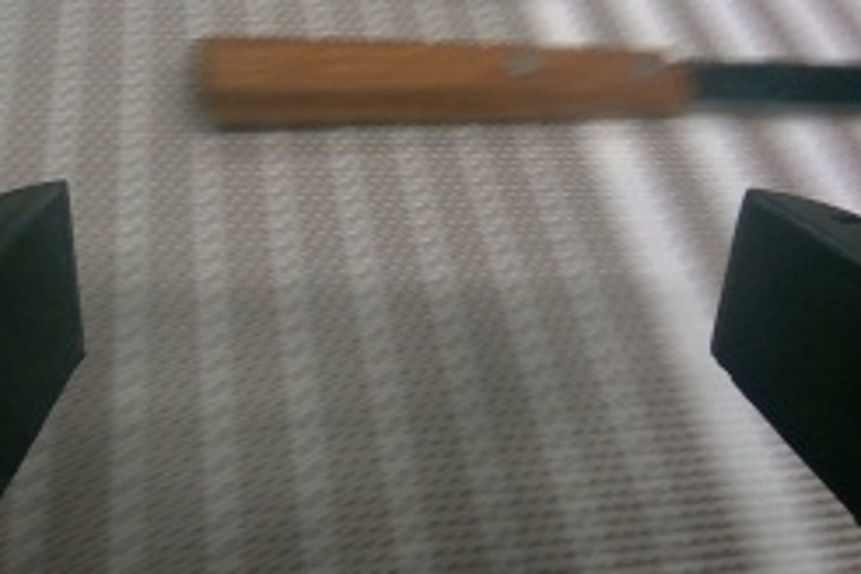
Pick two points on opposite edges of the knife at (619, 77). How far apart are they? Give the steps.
Actual size ≈ 1.5 cm
Edge pixels: (619, 47), (619, 117)
Size in pixels = 117 - 47 = 70 px
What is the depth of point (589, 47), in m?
0.170
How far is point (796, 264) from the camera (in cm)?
8.3
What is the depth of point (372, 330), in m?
0.123
